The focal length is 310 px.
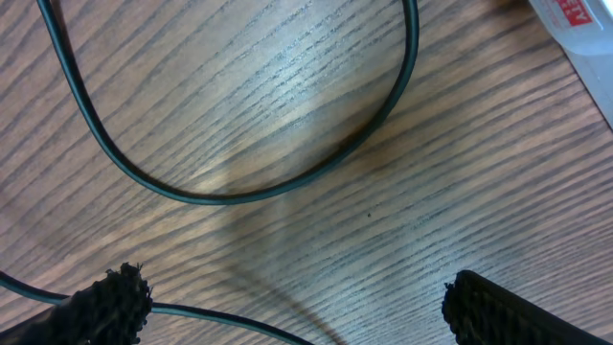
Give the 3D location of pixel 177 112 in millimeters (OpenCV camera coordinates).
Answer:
(-59, -27, 146)

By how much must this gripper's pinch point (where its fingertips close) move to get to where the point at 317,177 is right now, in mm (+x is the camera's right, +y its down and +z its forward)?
(7, -32, 51)

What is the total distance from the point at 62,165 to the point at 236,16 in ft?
0.39

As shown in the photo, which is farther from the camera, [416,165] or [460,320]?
[416,165]

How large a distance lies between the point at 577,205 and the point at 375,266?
9.3 centimetres

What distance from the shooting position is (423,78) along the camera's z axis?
0.13m

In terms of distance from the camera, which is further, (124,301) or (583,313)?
(583,313)

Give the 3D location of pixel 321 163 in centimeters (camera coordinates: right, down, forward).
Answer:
(0.8, -0.4, 14.4)

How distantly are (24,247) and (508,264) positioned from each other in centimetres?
25.7

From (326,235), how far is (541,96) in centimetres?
11.0

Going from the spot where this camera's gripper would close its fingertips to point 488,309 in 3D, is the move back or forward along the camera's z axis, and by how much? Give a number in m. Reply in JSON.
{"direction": "back", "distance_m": 0.017}

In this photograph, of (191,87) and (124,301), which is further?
(191,87)

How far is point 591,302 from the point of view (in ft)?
0.48

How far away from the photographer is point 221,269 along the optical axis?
16.4cm

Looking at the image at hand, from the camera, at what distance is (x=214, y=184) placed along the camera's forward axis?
15.3 centimetres

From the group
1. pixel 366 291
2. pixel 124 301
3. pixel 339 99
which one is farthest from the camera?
pixel 366 291

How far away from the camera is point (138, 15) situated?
13.7 cm

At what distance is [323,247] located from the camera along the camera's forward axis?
6.08 inches

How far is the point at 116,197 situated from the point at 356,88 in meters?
0.13

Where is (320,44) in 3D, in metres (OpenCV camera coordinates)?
(0.007, -0.054, 0.132)

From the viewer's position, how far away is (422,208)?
0.14 m

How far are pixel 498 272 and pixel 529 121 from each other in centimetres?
7.2

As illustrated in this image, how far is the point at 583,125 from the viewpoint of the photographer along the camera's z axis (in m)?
0.13

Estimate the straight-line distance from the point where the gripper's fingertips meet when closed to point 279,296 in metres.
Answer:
0.08

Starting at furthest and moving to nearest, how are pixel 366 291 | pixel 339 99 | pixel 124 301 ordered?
pixel 366 291
pixel 339 99
pixel 124 301

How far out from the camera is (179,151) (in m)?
0.15

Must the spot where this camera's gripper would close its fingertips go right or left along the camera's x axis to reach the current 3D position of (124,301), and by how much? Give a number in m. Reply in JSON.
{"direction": "left", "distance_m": 0.047}
